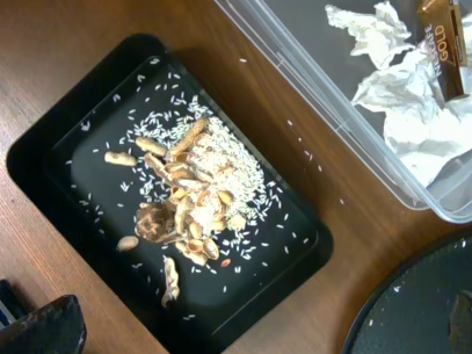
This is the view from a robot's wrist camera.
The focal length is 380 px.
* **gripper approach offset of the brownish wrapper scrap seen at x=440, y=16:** 11.5 inches.
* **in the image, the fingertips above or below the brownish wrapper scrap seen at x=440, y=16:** Below.
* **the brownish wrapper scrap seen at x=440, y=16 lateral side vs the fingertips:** Right.
